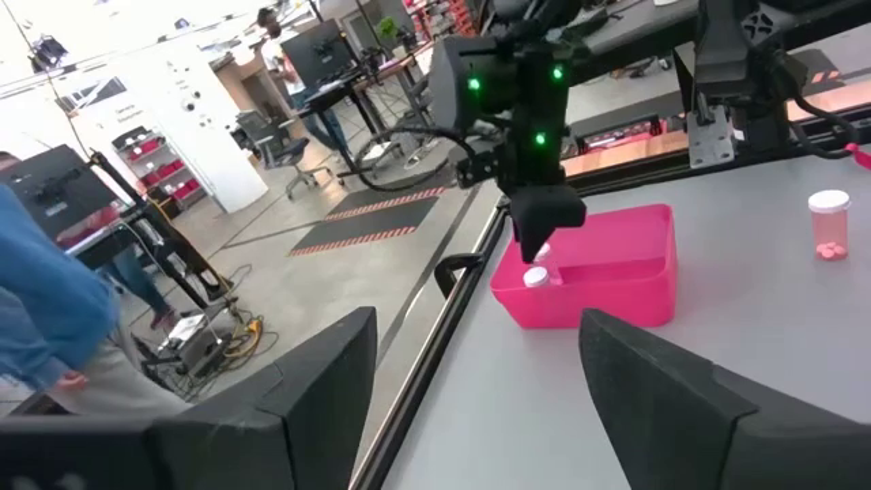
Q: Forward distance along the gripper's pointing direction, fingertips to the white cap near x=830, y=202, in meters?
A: That'd be 0.269 m.
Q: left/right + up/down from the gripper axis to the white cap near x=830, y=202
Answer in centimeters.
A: The gripper should go 32.4 cm to the right and 3.4 cm down.
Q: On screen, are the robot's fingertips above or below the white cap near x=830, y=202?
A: In the picture, the robot's fingertips are below the white cap near x=830, y=202.
